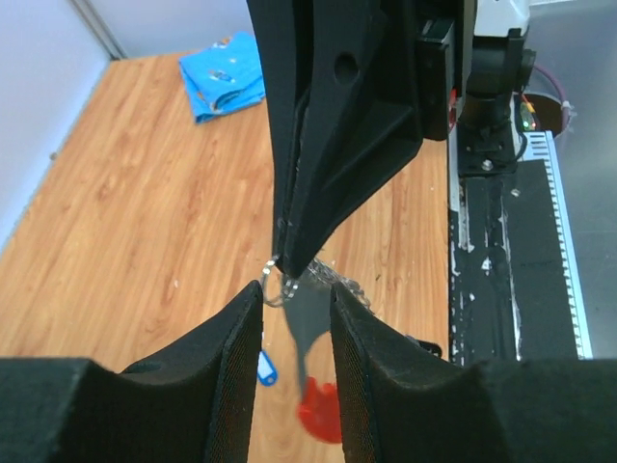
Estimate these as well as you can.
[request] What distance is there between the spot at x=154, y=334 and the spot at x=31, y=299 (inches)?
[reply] 9.3 in
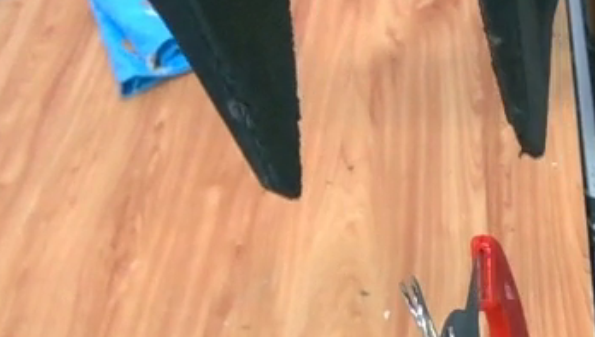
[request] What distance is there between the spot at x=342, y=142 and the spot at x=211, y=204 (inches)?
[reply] 4.6 in
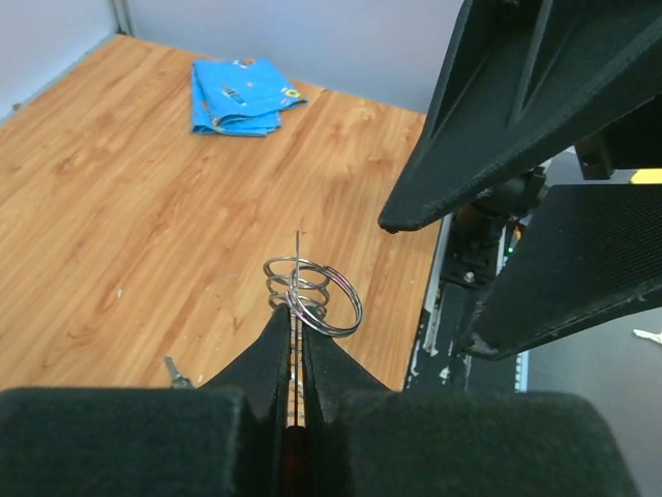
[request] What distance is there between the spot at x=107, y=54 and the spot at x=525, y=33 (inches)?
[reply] 36.3 in
